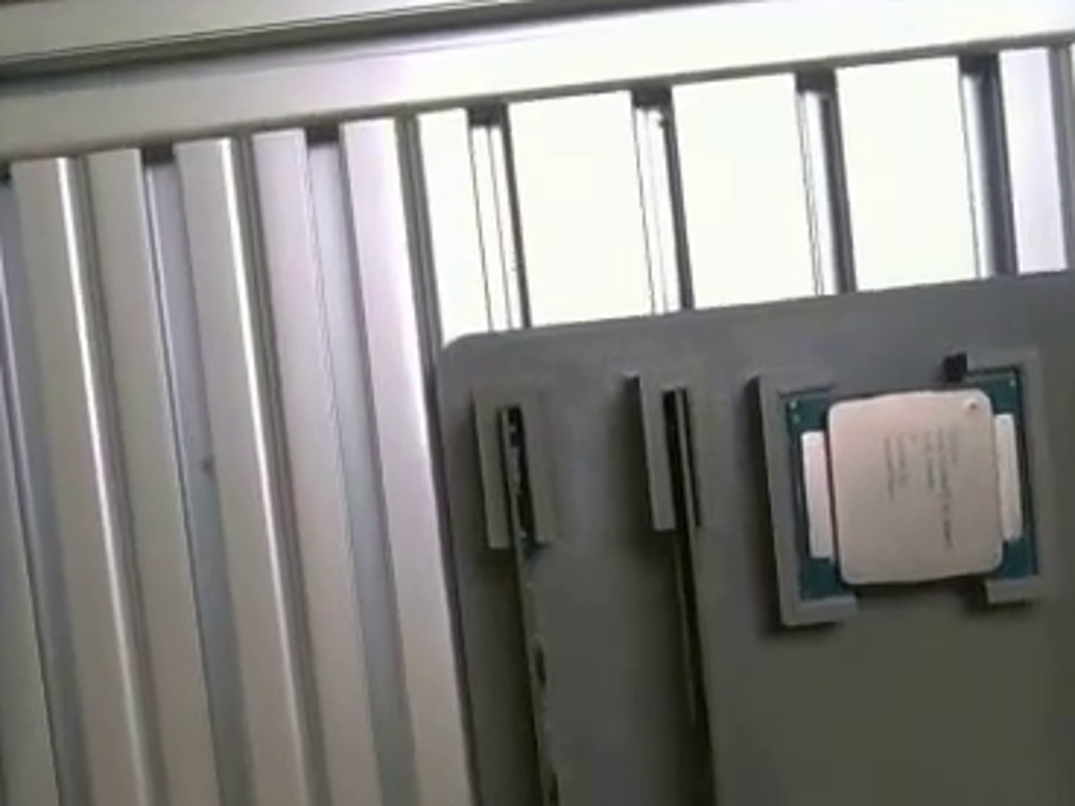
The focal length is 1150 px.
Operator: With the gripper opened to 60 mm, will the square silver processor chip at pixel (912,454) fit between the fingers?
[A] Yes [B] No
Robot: [A] Yes
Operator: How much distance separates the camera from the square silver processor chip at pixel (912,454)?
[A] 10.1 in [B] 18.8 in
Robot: [A] 10.1 in
